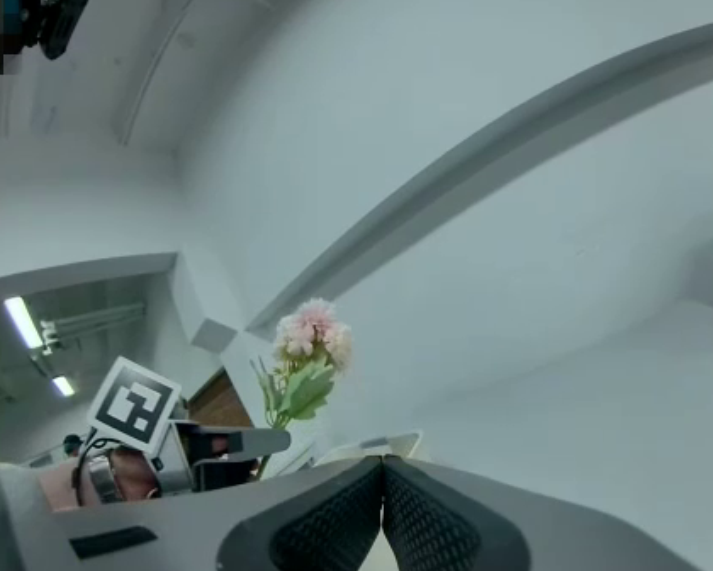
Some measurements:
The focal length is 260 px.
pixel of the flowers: (304, 342)
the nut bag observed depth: Nut bag not found
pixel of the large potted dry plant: No large potted dry plant in this image
